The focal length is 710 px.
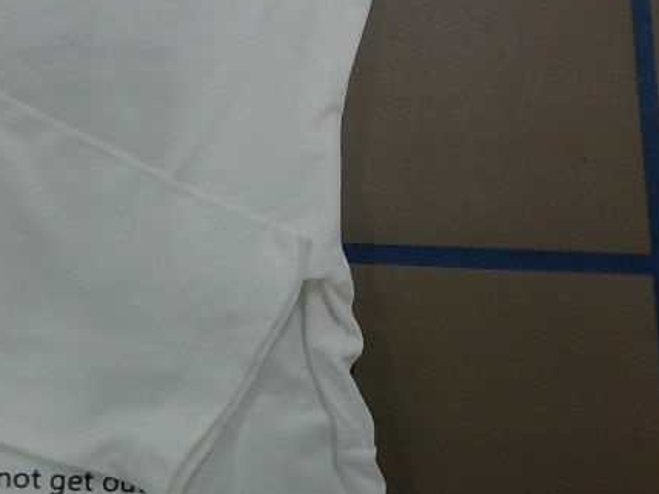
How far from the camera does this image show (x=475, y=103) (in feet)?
1.160

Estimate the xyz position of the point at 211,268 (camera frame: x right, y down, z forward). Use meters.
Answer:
(-0.054, 0.010, 0.321)

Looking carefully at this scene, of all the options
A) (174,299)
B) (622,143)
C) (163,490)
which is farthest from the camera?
(622,143)

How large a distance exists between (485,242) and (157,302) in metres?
0.153

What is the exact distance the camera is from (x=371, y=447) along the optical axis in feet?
0.989

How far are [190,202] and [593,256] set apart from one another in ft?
0.620

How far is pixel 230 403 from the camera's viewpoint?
30.7cm

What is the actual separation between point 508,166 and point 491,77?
0.047 m

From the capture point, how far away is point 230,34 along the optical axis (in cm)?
35.3

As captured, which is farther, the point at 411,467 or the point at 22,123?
the point at 22,123

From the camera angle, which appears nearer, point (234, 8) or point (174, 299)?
point (174, 299)

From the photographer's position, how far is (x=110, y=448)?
29.8 centimetres

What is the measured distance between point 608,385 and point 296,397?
0.456 feet

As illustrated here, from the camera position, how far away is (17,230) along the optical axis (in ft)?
1.051

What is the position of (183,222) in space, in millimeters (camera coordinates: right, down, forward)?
(-67, -11, 327)

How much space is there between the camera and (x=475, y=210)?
1.114ft

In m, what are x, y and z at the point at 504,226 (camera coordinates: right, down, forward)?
(0.081, -0.009, 0.338)

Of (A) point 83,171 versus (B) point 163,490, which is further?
(A) point 83,171

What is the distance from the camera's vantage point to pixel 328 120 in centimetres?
34.5

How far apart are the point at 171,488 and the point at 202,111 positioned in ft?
0.571

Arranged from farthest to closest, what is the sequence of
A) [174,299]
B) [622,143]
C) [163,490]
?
[622,143] > [174,299] > [163,490]

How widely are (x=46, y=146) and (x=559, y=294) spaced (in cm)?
25.0

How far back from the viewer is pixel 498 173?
345 millimetres
